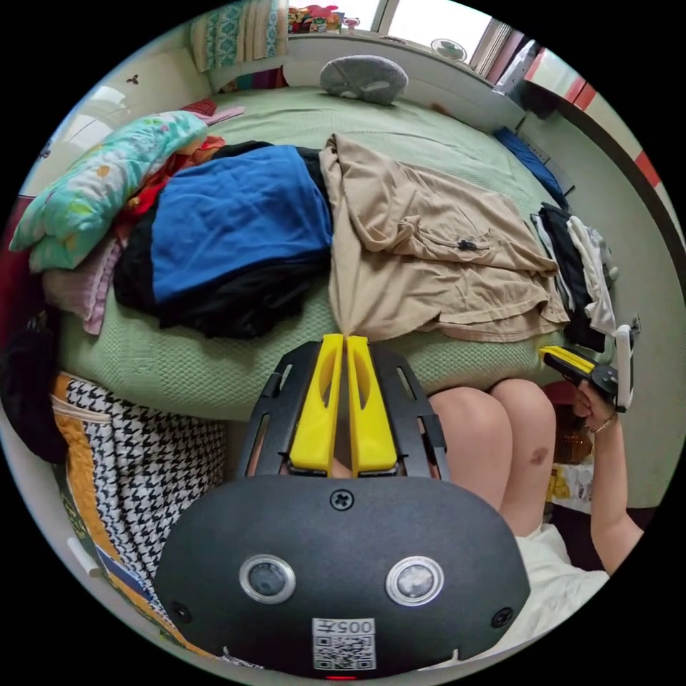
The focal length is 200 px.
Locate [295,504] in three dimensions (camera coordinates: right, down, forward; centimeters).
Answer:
(-1.4, 4.4, 4.5)

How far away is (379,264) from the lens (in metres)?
0.237

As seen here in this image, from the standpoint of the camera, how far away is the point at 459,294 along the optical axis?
255 mm

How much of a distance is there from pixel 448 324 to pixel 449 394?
94 mm

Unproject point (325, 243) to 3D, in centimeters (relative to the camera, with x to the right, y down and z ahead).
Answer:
(-2.3, -11.8, 20.9)

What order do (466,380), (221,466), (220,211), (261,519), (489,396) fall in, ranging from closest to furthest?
(261,519)
(220,211)
(489,396)
(466,380)
(221,466)

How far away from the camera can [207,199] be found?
18.1 centimetres

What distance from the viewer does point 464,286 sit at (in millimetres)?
258

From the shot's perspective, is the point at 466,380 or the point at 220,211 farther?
the point at 466,380

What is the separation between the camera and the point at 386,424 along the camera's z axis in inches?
2.90

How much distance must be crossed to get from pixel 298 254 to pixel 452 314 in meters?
0.212

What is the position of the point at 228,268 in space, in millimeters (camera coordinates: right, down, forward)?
(-124, -83, 181)

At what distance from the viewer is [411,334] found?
24.6 cm

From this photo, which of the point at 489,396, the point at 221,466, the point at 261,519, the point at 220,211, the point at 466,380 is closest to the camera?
the point at 261,519

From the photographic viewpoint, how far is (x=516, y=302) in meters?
0.266

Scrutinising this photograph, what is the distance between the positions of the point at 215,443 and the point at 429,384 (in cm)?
54.8

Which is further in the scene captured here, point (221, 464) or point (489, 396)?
point (221, 464)

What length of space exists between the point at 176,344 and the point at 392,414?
26.0 cm

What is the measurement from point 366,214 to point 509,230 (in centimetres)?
35.8

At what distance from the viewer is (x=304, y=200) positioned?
19.0 centimetres

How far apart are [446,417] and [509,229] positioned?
1.404 feet

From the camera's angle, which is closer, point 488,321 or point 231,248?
point 231,248

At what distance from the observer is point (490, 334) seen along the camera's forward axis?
0.254m
